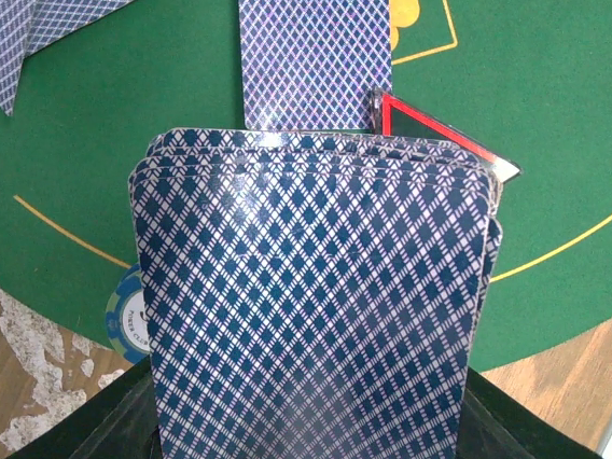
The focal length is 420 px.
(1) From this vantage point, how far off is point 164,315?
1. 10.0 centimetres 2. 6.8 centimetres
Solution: 2
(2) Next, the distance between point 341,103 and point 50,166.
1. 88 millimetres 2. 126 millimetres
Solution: 2
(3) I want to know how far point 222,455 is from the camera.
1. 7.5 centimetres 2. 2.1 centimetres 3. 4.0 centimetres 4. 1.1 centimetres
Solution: 1
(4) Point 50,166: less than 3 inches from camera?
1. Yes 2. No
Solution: 2
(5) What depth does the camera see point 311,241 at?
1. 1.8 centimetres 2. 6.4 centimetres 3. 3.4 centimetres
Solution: 2
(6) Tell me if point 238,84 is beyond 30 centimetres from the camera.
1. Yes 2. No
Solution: 2
